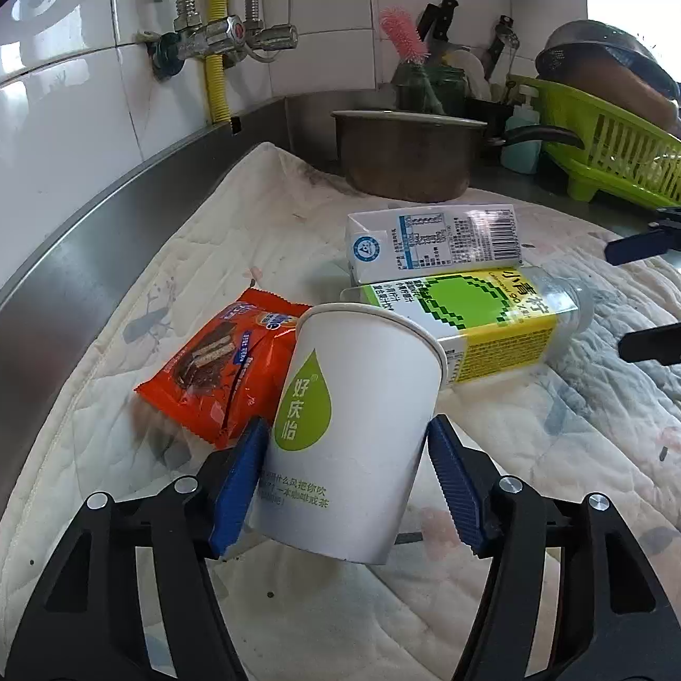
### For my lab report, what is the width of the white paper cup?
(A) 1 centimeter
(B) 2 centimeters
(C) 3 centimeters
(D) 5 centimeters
D

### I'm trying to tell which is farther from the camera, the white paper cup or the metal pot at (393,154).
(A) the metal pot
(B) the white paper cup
A

